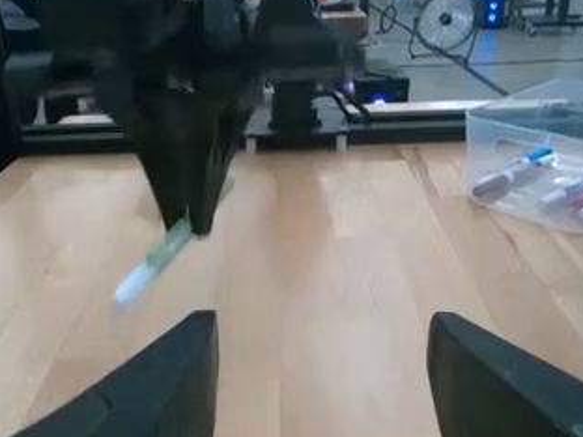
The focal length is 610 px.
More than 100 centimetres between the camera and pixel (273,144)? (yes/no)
No.

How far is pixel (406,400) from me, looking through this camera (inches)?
Approximately 13.2 inches.

